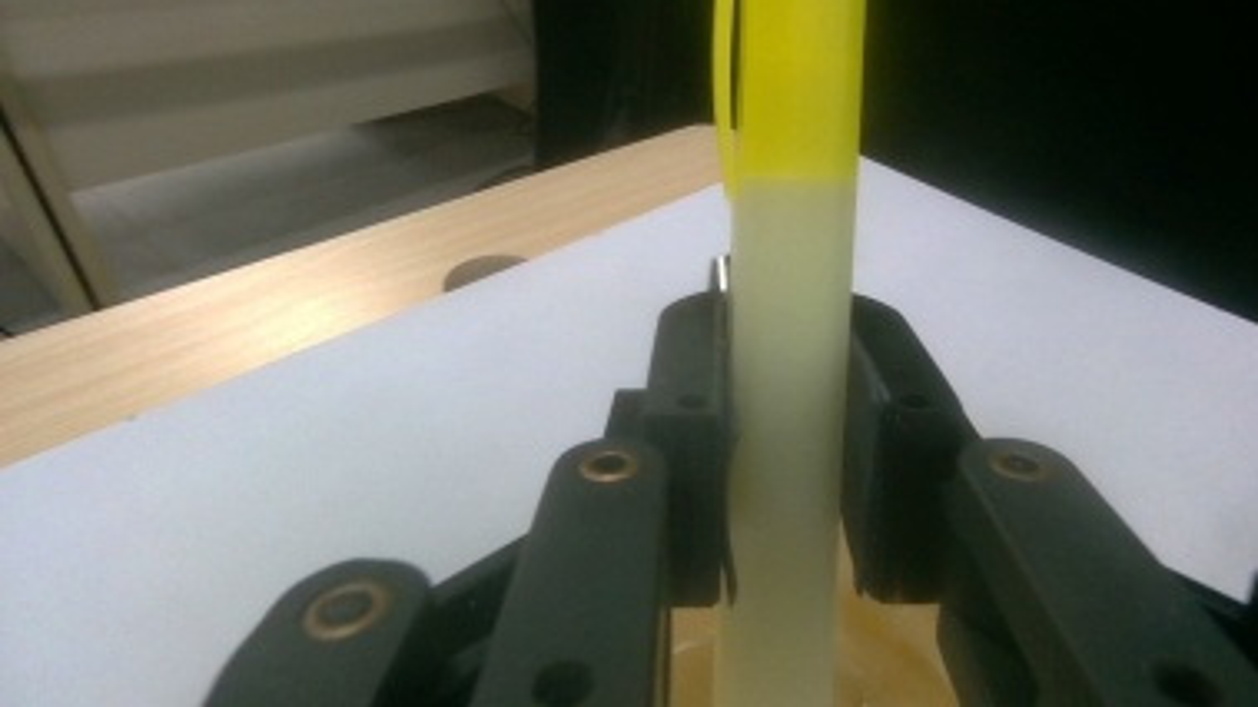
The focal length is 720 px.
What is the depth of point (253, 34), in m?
1.202
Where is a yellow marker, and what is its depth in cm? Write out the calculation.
Location: (794, 144)
Endpoints: (732, 306), (848, 310)
Span in pixels = sqrt((848 - 732)^2 + (310 - 306)^2) = 116 px
Physical span: about 1.4 cm
Depth = focal length * physical span / span in pixels = 720 * 1.4 / 116 = 8.7 cm
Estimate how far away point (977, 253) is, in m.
0.387
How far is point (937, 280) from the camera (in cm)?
36.2
